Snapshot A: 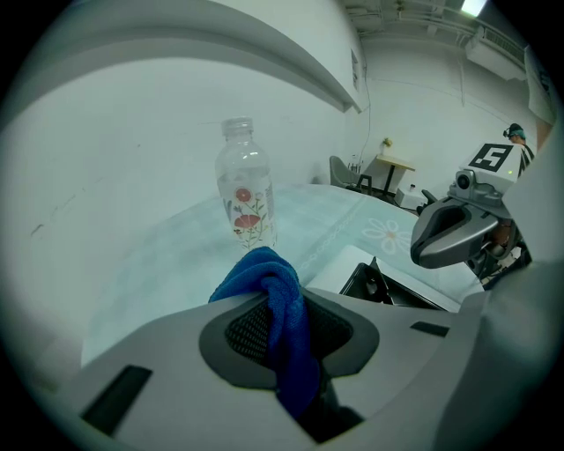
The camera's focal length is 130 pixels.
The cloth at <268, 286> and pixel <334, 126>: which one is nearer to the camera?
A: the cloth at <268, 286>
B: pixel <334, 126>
A
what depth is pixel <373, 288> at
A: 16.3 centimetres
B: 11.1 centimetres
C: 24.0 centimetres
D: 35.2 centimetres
B
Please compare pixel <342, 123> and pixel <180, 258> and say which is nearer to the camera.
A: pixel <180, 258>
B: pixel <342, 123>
A
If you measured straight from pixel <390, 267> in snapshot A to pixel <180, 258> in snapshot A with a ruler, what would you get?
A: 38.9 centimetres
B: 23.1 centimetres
A
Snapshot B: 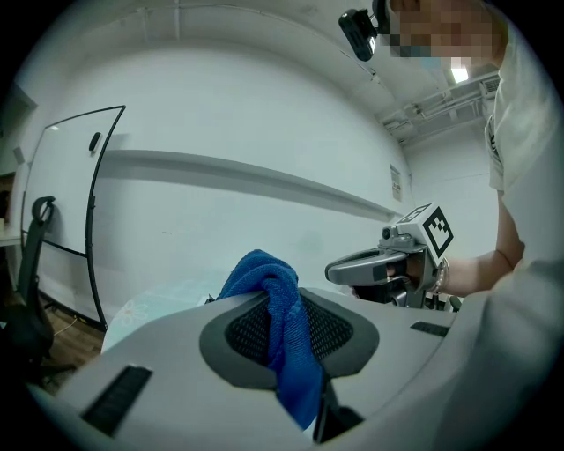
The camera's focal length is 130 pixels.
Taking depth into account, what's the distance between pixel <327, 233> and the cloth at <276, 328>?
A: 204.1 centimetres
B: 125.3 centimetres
B
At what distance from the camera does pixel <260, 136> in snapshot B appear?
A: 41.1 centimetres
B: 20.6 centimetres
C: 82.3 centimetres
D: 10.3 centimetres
C
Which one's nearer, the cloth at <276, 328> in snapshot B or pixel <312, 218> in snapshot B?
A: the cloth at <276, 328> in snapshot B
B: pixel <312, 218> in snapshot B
A
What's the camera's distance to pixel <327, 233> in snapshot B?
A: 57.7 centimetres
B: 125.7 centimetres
B
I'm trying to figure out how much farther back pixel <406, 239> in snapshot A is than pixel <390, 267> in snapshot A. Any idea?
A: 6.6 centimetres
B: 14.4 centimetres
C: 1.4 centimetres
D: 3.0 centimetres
B
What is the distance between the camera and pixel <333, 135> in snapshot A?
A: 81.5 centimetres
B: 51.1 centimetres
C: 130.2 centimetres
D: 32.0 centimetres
C
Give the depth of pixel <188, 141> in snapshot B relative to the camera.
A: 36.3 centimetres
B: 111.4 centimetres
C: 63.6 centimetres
C
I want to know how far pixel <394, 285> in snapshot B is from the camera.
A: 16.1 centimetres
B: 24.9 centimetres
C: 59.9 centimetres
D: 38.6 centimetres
A
